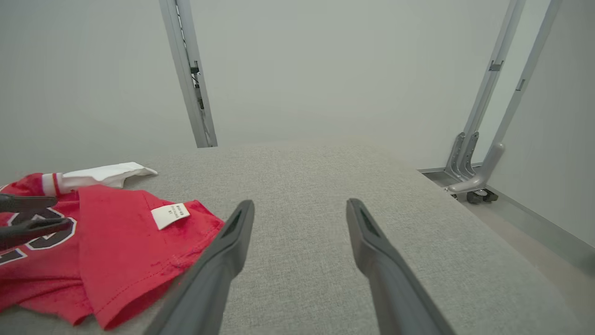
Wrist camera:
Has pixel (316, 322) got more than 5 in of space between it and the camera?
Yes.
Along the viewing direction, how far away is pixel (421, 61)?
~29.8 in.
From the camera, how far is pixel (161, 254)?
~7.9 in.
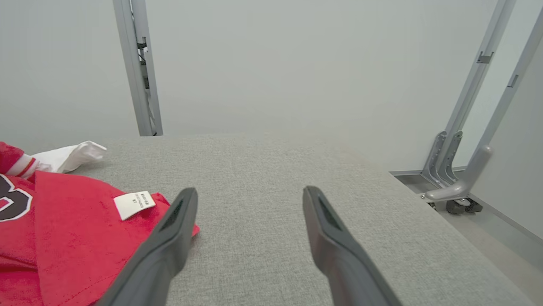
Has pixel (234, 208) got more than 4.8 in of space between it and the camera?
Yes.
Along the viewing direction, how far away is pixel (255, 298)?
~7.8 in.
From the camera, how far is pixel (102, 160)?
~13.7 in.
